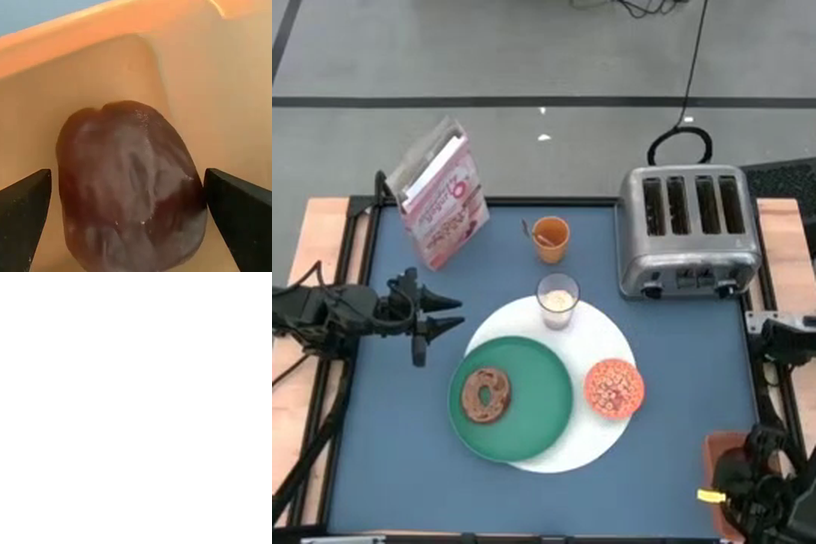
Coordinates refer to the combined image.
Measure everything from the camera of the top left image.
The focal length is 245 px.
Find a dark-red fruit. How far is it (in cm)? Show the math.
Location: (129, 188)
Opposite edges: (59, 196), (199, 179)
Span in the image = sqrt((199 - 59)**2 + (196 - 179)**2) = 141 px
Real span ~ 5.8 cm
Distance = focal length * real span / span in the image = 245 * 5.8 / 141 = 10.1 cm
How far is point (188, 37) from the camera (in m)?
0.162
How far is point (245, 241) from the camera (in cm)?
7.9
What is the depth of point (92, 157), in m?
0.096
